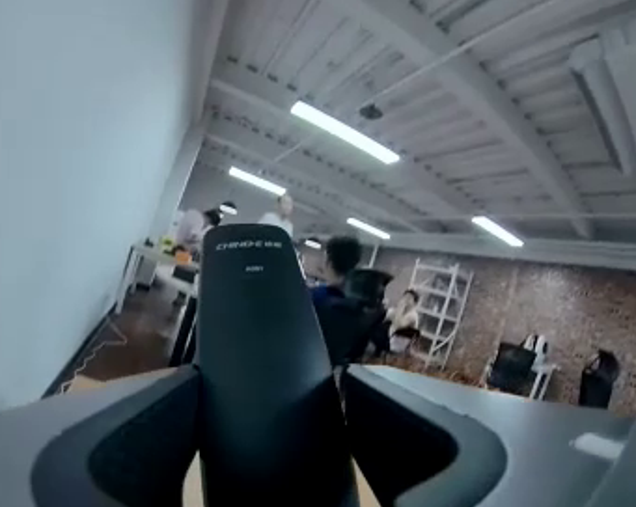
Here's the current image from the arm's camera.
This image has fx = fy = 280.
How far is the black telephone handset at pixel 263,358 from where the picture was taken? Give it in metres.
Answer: Seen from the camera, the black telephone handset at pixel 263,358 lies at a depth of 0.111 metres.
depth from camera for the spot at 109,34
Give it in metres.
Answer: The spot at 109,34 is at a depth of 0.564 metres.
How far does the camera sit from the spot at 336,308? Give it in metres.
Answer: The distance between the lens and the spot at 336,308 is 1.375 metres.
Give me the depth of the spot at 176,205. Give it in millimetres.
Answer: In camera coordinates, the spot at 176,205 has a depth of 3507 millimetres.
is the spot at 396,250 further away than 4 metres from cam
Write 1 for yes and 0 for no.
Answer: 1
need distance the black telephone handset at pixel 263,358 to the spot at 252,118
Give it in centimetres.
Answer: Taking depth into account, the black telephone handset at pixel 263,358 and the spot at 252,118 are 434.8 centimetres apart.
